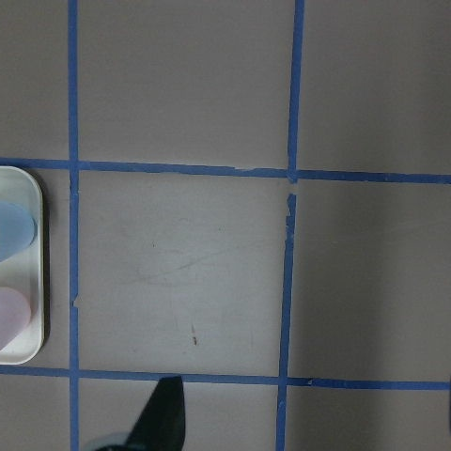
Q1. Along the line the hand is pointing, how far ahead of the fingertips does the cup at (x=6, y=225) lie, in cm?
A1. 26.8 cm

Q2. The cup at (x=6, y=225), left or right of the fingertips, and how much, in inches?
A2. 11.1 in to the left

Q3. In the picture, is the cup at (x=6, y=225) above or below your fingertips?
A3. above

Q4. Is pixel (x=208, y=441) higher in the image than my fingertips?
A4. no

